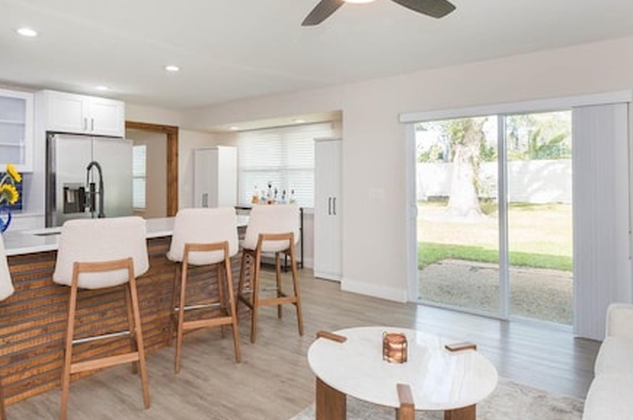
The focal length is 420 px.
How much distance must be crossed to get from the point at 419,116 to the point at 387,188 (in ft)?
2.80

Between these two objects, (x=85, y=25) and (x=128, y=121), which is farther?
(x=128, y=121)

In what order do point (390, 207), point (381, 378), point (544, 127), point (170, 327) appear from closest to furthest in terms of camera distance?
point (381, 378)
point (170, 327)
point (544, 127)
point (390, 207)

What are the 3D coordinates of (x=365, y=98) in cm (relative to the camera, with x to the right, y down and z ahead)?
(57, -132, 487)

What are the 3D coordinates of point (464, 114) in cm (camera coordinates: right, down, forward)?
(147, -97, 425)

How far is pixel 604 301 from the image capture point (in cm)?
379

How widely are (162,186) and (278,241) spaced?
4.15 m

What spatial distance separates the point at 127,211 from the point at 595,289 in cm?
508

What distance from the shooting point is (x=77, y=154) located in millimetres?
4715

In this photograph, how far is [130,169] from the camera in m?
5.29

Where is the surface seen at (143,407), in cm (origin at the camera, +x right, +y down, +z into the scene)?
(-100, 113, 240)

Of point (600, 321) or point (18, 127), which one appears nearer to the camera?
point (600, 321)

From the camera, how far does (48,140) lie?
4588 millimetres

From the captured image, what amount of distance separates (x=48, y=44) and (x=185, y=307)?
8.14ft

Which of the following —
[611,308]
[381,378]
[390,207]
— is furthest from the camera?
[390,207]

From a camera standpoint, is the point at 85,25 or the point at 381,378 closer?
the point at 381,378

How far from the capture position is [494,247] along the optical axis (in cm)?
436

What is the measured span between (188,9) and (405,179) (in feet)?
9.43

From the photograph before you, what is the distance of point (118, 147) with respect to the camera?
5.16 meters

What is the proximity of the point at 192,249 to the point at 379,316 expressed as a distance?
2096mm

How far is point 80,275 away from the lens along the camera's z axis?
89.0 inches

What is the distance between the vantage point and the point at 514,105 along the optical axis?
401 cm

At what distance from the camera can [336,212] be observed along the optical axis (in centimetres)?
566
